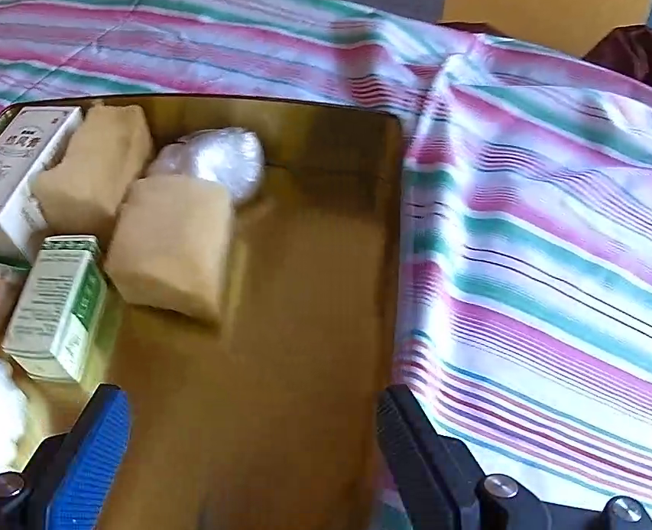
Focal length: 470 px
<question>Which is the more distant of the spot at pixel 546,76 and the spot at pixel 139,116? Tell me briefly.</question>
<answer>Looks like the spot at pixel 546,76.</answer>
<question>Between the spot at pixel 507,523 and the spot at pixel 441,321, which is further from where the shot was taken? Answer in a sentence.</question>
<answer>I think the spot at pixel 441,321.</answer>
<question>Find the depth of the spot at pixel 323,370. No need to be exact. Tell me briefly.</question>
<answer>Maybe 22 cm.</answer>
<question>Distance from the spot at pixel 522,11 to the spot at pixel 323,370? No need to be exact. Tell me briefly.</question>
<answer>Approximately 79 cm.</answer>
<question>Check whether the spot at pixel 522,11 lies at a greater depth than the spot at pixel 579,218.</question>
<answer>Yep.</answer>
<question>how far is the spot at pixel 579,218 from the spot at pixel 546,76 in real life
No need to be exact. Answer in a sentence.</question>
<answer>The distance is about 20 cm.</answer>
